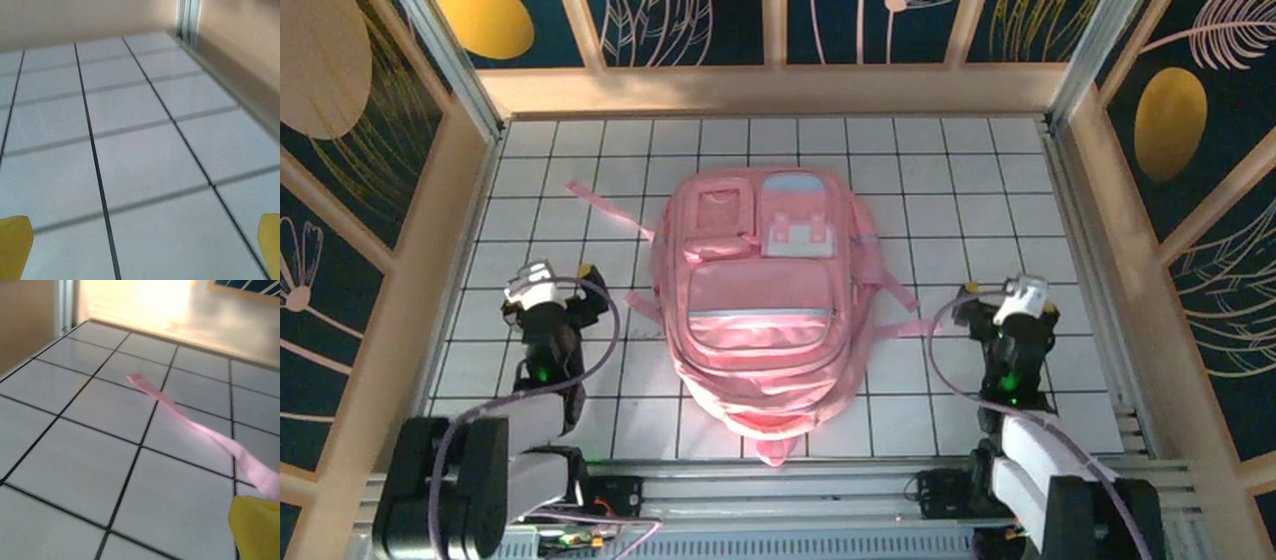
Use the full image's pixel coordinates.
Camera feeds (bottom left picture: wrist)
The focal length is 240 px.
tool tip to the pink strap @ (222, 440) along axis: 0.163 meters
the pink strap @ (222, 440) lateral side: right
